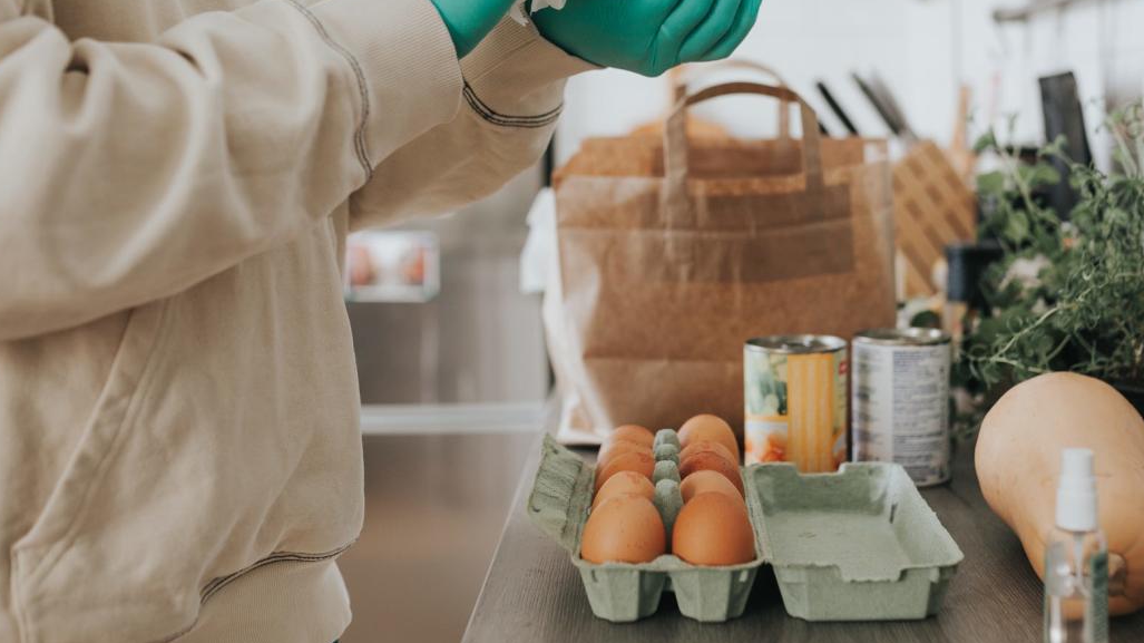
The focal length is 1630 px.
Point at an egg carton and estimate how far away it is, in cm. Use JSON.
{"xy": [793, 532], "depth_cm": 99.5}
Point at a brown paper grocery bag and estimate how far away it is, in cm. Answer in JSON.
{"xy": [707, 263], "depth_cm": 122.1}
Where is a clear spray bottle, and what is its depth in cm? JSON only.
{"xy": [1076, 574], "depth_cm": 81.8}
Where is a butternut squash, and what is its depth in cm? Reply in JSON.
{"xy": [1120, 477], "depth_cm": 89.3}
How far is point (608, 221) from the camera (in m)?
1.222
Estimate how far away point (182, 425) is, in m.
0.839
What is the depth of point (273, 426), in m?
0.891
